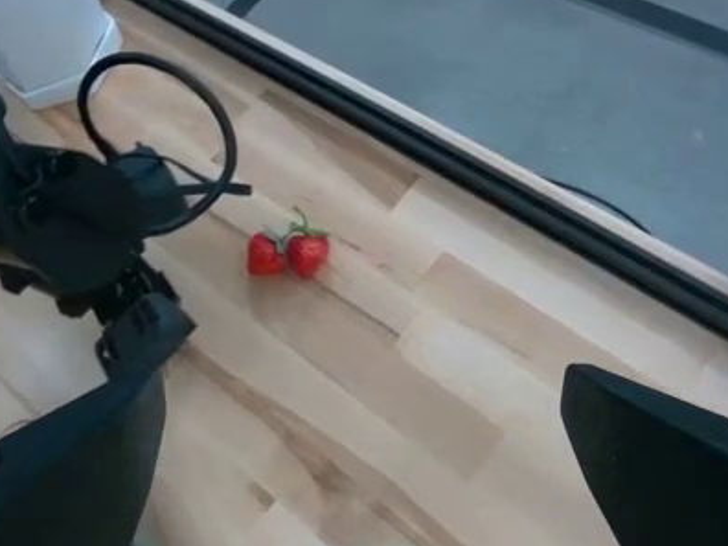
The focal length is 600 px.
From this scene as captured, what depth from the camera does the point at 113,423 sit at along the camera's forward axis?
0.080 meters

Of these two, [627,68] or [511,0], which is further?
[511,0]

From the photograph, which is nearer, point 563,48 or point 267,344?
point 267,344

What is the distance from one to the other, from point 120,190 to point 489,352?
0.272m

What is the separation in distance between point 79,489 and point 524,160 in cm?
155.1

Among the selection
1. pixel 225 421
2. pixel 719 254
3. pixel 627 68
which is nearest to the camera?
pixel 225 421

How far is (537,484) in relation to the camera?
39.3 centimetres

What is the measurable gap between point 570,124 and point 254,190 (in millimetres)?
1266

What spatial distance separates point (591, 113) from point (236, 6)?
1119 millimetres

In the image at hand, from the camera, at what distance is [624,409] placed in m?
0.092

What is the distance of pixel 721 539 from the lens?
0.075 metres

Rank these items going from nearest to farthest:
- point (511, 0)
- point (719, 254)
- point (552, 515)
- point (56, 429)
1. point (56, 429)
2. point (552, 515)
3. point (719, 254)
4. point (511, 0)

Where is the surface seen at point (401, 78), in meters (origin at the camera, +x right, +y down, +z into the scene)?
(0.101, -0.540, 1.690)

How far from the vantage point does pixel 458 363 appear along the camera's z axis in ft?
1.415

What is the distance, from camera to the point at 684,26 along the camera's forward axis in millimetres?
1670

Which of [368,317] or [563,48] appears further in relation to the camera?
[563,48]

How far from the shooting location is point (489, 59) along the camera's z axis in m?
1.689

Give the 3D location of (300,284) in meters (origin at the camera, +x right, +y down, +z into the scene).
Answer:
(-0.051, 0.009, 0.469)

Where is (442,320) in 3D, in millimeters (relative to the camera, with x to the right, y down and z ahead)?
(56, 35, 446)

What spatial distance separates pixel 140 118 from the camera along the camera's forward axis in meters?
0.557

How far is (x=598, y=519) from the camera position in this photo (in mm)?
382

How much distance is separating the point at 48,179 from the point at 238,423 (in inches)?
9.26
